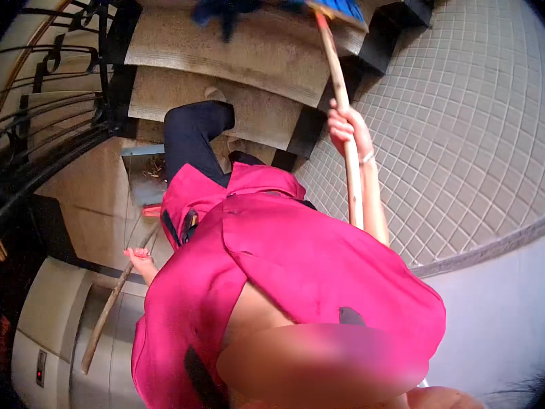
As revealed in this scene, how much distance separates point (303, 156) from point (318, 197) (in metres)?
0.324

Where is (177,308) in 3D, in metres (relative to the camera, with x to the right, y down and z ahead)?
(-0.095, 0.103, 0.175)

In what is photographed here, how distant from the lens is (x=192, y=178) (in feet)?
1.548

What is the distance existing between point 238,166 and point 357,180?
1.044ft

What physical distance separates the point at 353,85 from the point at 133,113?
1103 millimetres

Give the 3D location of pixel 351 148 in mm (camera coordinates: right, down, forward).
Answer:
(139, -97, 337)

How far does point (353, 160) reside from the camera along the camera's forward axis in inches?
13.21

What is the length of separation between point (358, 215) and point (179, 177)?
1.335ft

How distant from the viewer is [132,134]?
1.035 meters

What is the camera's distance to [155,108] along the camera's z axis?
2.787 ft

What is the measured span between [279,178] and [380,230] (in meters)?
0.269

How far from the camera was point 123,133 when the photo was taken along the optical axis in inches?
38.52

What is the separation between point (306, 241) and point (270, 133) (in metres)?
0.891

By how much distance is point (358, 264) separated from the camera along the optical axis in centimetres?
19.1

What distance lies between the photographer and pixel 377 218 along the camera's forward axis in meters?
0.367

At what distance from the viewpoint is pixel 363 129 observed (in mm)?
334

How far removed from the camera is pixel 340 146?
35.3 cm

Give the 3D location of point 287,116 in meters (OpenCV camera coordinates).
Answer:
(0.075, -0.453, 1.007)
